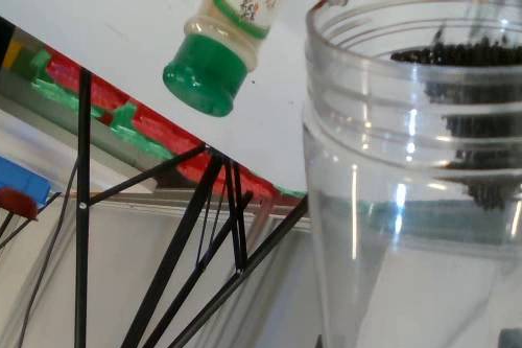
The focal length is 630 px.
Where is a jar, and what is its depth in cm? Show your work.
Position in the image: (224, 36)
Opposite edges: (185, 29), (257, 63)
Apparent size = √((257 − 185)² + (63 − 29)²) = 80 px
Actual size ≈ 3.6 cm
Depth = focal length × actual size ÷ apparent size = 630 × 3.6 ÷ 80 = 28.4 cm
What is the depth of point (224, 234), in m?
1.093
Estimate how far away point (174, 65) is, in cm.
29.0
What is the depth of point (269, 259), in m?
1.173
